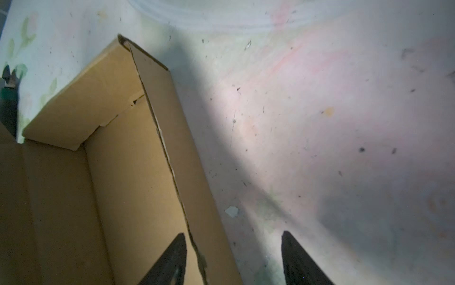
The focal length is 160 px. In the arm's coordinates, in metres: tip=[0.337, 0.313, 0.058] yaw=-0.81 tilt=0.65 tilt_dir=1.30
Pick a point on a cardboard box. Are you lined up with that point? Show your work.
Cardboard box: pixel (98, 204)
Going straight down, the gripper lands at: (248, 217)
Gap right in the image ≈ -0.190 m
Gap up in the image ≈ -0.005 m (measured parallel to the ground, though from here the point appears above the landing spot)
Image right, in the arm's axes = (cos(yaw), sin(yaw)) = (cos(-0.81), sin(-0.81)) = (0.689, -0.724)
Image up, in the arm's axes = (-sin(yaw), cos(yaw)) = (0.724, 0.689)
Move = gap right · image right + gap up · image up = -0.190 · (0.689, -0.724) + (-0.005) · (0.724, 0.689) = (-0.135, 0.134) m
New position = tip + move = (0.337, 0.313) + (-0.135, 0.134) = (0.202, 0.447) m
Distance to move = √((-0.135)² + 0.134²) = 0.190 m
Lined up (within 0.02 m)? 0.190 ≥ 0.02, so no
